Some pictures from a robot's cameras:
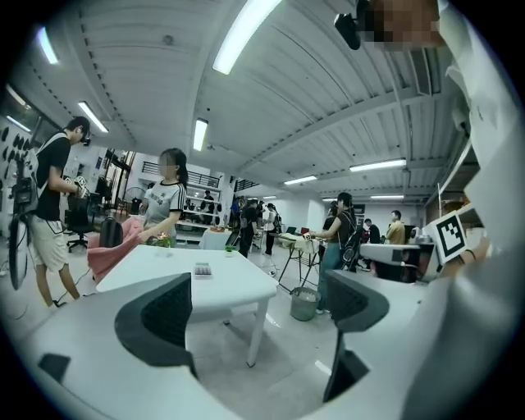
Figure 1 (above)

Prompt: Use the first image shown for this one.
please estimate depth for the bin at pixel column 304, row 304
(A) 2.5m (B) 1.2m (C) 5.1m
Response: B

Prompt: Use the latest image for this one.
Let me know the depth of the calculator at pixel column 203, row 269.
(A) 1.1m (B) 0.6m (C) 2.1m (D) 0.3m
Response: B

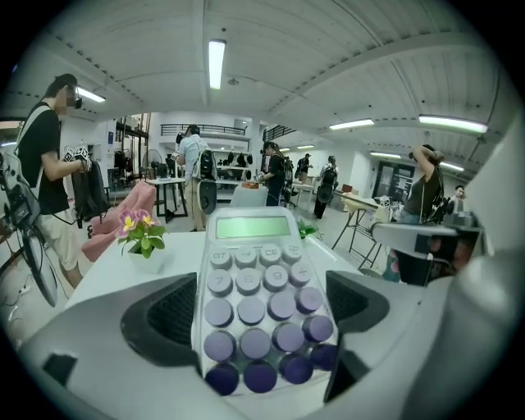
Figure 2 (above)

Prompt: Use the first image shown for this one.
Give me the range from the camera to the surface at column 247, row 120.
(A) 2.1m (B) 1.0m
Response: A

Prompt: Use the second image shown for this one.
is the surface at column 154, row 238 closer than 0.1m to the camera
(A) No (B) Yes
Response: A

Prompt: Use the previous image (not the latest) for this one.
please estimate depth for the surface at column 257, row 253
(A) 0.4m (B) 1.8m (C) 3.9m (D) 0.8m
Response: C

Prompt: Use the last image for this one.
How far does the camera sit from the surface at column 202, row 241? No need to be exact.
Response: 0.4m

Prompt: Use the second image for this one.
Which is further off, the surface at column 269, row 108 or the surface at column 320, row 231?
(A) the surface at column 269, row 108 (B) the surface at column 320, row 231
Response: A

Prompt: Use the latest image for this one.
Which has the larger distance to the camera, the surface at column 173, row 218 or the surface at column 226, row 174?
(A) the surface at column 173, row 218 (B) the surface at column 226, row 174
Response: B

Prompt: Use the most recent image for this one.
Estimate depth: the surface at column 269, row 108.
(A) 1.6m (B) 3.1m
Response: B

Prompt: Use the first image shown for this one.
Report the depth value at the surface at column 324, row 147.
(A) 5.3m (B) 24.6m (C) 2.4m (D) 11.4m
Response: C

